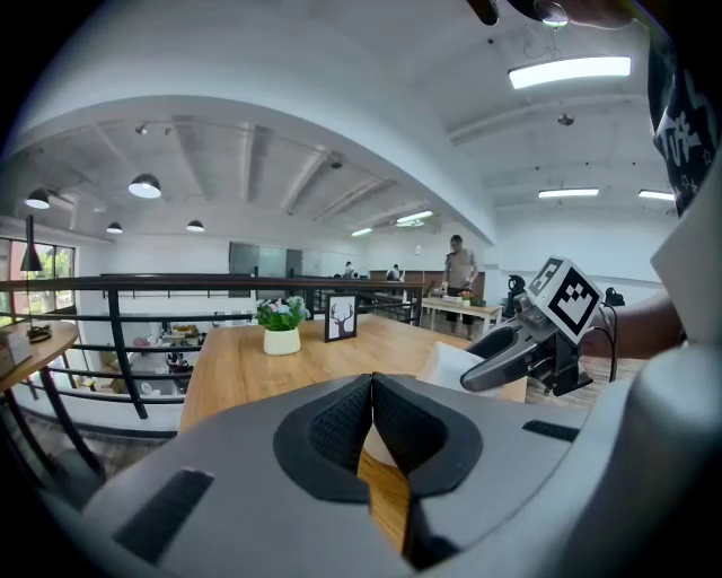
<question>I'd like to know which is nearer the camera: the spot at pixel (x=337, y=344) or the spot at pixel (x=241, y=384). Tell me briefly.</question>
<answer>The spot at pixel (x=241, y=384) is closest.</answer>
<question>Find the depth of the spot at pixel (x=410, y=373). Tell me briefly.</question>
<answer>I'd estimate 0.468 m.</answer>
<question>Depth check: which is nearer the camera, the spot at pixel (x=469, y=169) or the spot at pixel (x=273, y=191)? Tell me briefly.</question>
<answer>The closer one is the spot at pixel (x=469, y=169).</answer>
<question>Depth of the spot at pixel (x=424, y=316) from the viewer? Tell me briefly.</question>
<answer>Approximately 4.285 m.</answer>
<question>What's the distance to the spot at pixel (x=317, y=373) from the camera position? Tell me briefly.</question>
<answer>About 0.440 m.</answer>
<question>If you measured straight from the spot at pixel (x=273, y=191) to the spot at pixel (x=337, y=344) with a ruler, what would you get? Tell me briefly.</question>
<answer>roughly 5.870 m</answer>
